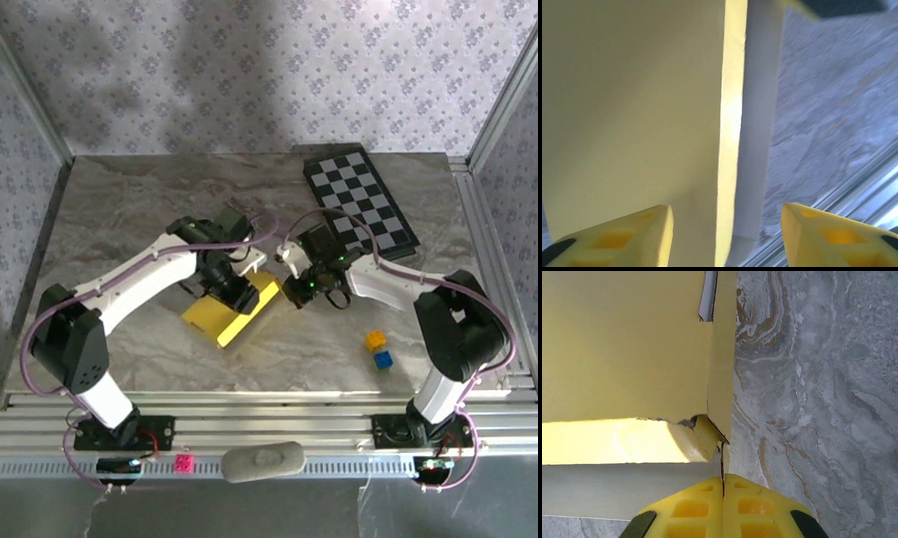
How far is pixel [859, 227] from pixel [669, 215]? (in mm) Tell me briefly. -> It's about 68 mm.
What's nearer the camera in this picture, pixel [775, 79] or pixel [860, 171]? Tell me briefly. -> Pixel [775, 79], by the look of it.
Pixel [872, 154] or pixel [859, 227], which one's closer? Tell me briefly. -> Pixel [859, 227], I think.
